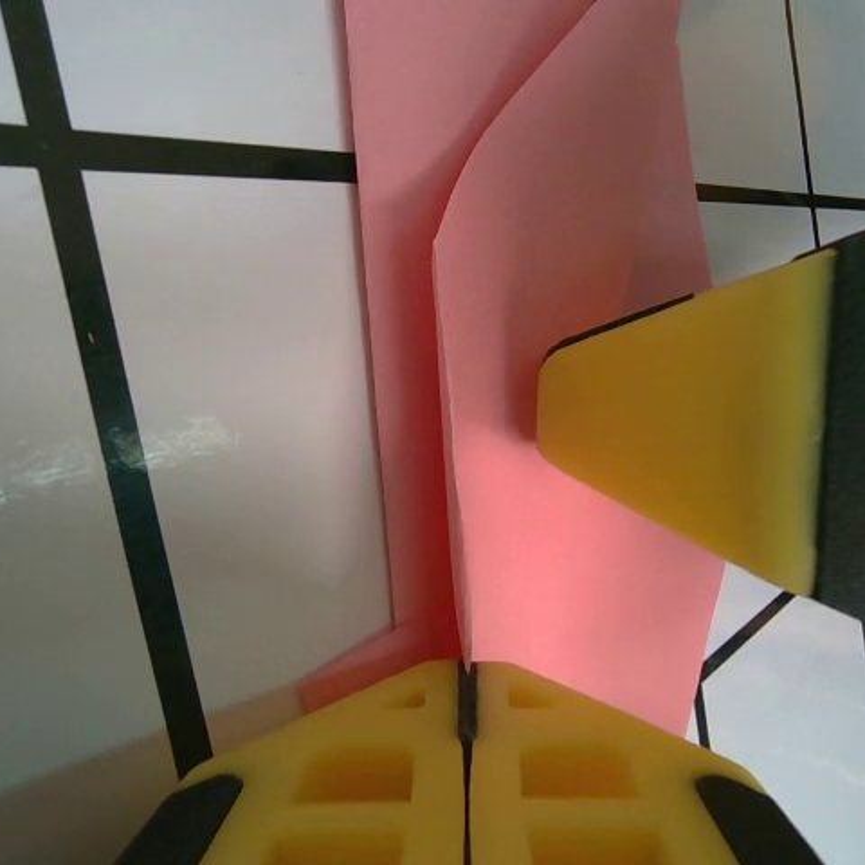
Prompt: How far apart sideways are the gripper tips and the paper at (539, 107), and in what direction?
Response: It comes to 1.1 cm to the right.

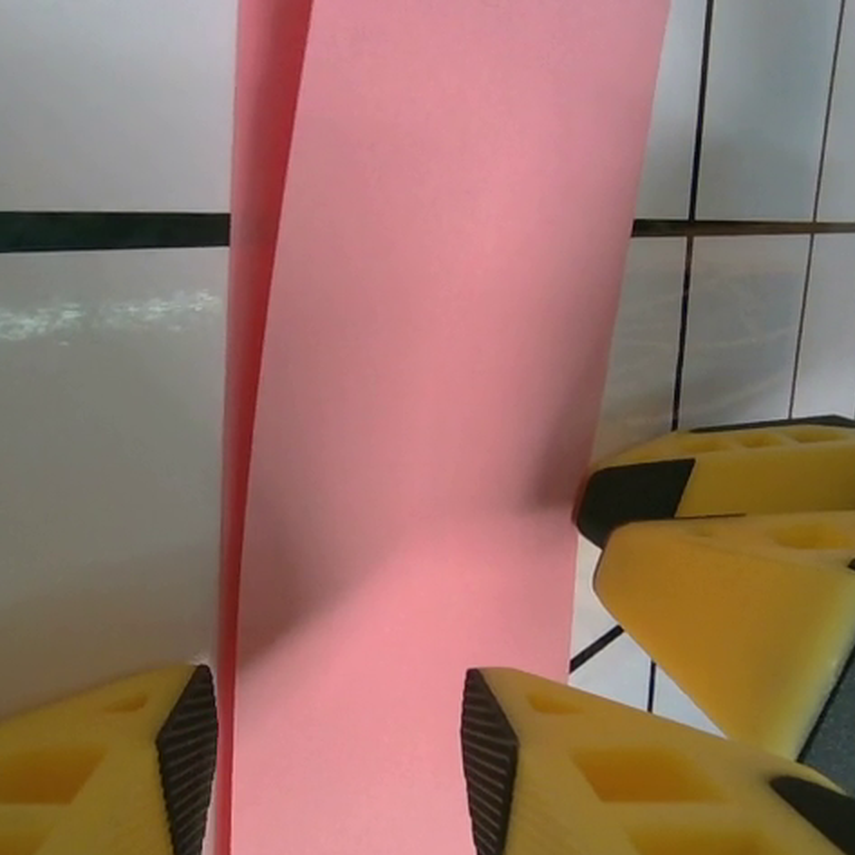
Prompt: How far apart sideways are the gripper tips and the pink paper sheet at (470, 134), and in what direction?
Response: It comes to 2.1 cm to the right.

